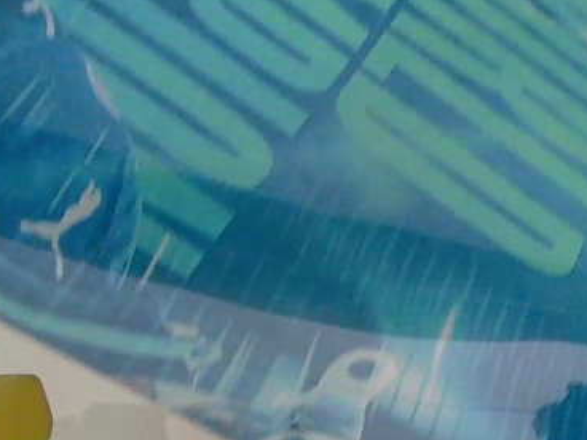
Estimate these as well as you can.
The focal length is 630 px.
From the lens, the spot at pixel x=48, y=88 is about 0.188 m away.
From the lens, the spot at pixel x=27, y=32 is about 0.192 m away.
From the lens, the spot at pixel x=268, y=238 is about 0.192 m away.
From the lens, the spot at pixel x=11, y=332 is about 0.168 m away.
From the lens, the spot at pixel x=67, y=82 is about 0.190 m away.
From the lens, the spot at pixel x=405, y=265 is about 0.201 m away.
